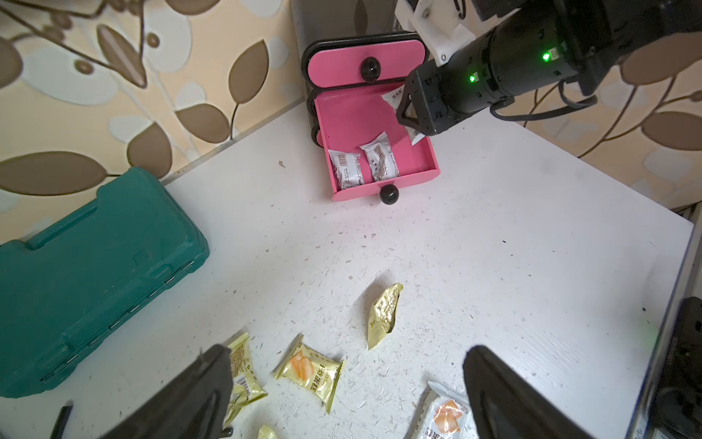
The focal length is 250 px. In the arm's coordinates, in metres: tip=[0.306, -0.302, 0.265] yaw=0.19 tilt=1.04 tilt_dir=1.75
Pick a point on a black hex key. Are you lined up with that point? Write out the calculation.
Black hex key: pixel (60, 420)
Spot straight below the gripper: (346, 376)
Gap right in the image ~ -0.325 m
Gap up in the image ~ -0.038 m
Image right, in the arm's axes = (cos(yaw), sin(yaw)) = (cos(0.19), sin(0.19)) = (0.982, 0.189)
Image up, in the arm's axes = (-sin(yaw), cos(yaw)) = (-0.189, 0.982)
Move = gap right * image right + gap up * image up = -0.325 * (0.982, 0.189) + (-0.038) * (-0.189, 0.982) = (-0.312, -0.099) m
New position = tip + move = (0.306, -0.302) + (-0.312, -0.099) = (-0.006, -0.401) m
Length of the move = sqrt((-0.312)**2 + (-0.099)**2) = 0.327 m
Lined up (within 0.02 m)? 0.327 >= 0.02, so no
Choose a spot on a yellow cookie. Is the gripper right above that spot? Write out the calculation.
Yellow cookie: pixel (309, 374)
Spot straight below the gripper: (346, 376)
Gap right in the image ~ -0.044 m
Gap up in the image ~ 0.002 m
Image right, in the arm's axes = (cos(yaw), sin(yaw)) = (cos(0.19), sin(0.19)) = (0.982, 0.189)
Image up, in the arm's axes = (-sin(yaw), cos(yaw)) = (-0.189, 0.982)
Move = gap right * image right + gap up * image up = -0.044 * (0.982, 0.189) + 0.002 * (-0.189, 0.982) = (-0.044, -0.006) m
New position = tip + move = (0.306, -0.302) + (-0.044, -0.006) = (0.262, -0.308) m
Length of the move = sqrt((-0.044)**2 + (-0.006)**2) = 0.044 m
Lined up (within 0.02 m)? 0.044 >= 0.02, so no
